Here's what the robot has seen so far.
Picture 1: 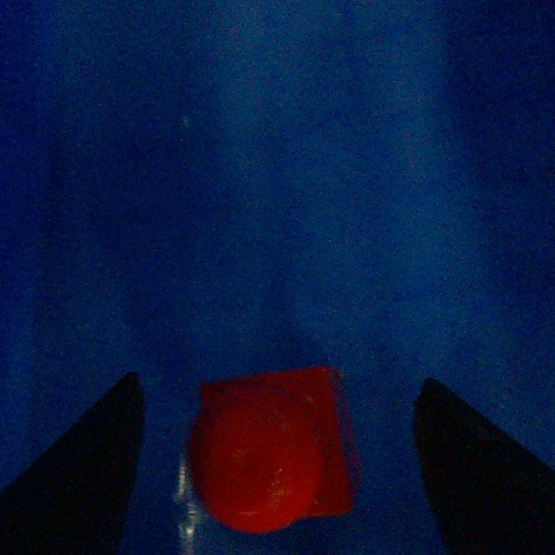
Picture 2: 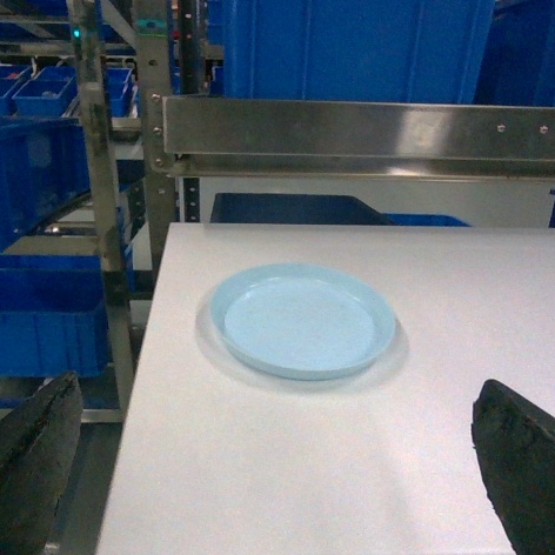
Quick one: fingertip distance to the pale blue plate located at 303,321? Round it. 39 cm
